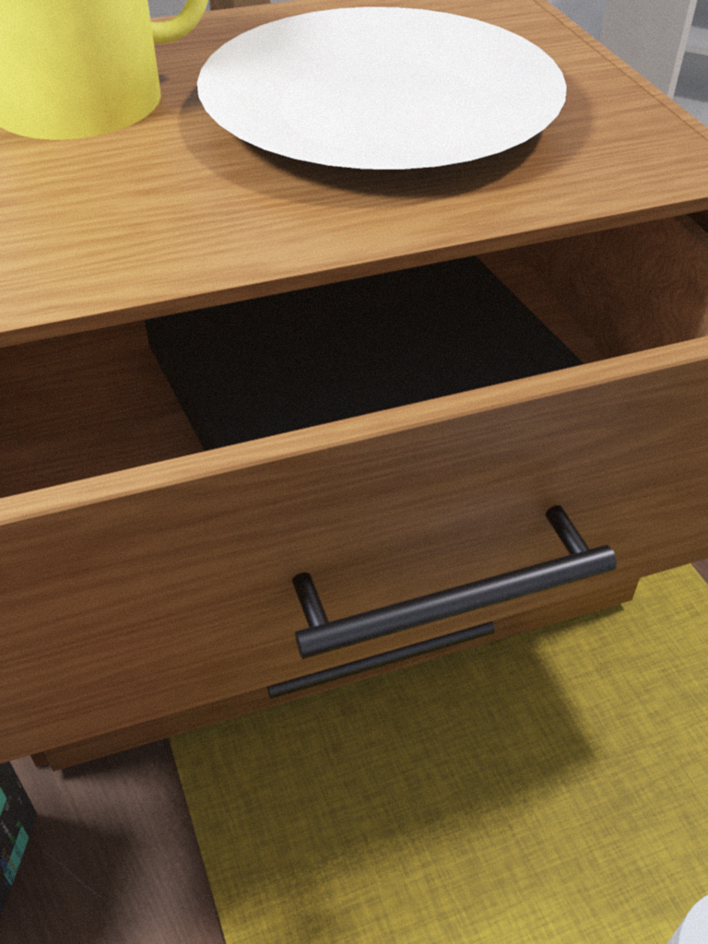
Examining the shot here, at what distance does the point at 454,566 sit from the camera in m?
0.416

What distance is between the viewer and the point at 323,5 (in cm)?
59.6

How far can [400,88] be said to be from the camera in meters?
0.506

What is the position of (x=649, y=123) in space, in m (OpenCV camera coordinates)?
(0.150, -0.177, 0.489)

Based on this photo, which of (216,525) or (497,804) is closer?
(216,525)

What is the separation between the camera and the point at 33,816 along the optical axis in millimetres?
554

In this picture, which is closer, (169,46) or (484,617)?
(484,617)

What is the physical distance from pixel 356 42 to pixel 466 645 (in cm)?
36.8

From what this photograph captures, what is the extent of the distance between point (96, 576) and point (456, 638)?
25.6cm

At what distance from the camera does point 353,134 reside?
18.55 inches

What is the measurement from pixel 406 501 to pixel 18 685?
0.545ft

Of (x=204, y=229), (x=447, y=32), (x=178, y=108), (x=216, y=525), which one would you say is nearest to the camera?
(x=216, y=525)

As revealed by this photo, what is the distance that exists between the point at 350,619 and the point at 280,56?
319mm

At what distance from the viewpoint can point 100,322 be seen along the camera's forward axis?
38.0cm

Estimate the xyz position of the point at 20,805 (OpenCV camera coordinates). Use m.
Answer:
(-0.184, 0.184, 0.534)

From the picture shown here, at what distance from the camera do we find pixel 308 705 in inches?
23.94

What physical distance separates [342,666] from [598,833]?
17.8 cm

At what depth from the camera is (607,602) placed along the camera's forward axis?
2.117ft

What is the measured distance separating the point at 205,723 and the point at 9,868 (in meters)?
0.131

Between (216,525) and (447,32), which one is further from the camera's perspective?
(447,32)

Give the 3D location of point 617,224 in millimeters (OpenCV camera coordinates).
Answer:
(118, -111, 433)

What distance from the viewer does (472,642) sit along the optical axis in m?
0.623

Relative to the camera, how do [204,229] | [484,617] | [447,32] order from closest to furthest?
[204,229] → [484,617] → [447,32]
